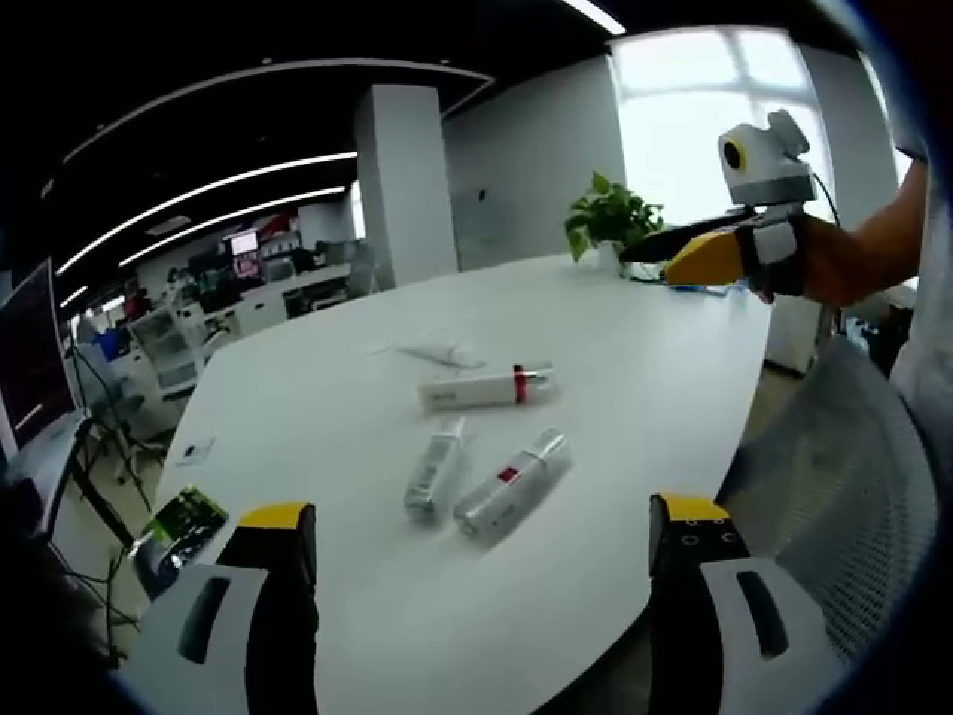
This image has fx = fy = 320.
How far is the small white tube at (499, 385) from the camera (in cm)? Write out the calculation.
Real span ≈ 16.4 cm
Edges: (419, 391), (554, 381)
Span in pixels = √((554 - 419)² + (391 - 381)²) = 135 px
Distance from the camera = focal length × real span / span in pixels = 320 × 16.4 / 135 = 38.9 cm
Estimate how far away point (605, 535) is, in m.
0.199
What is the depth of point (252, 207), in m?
4.177
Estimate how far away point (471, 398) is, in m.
0.374
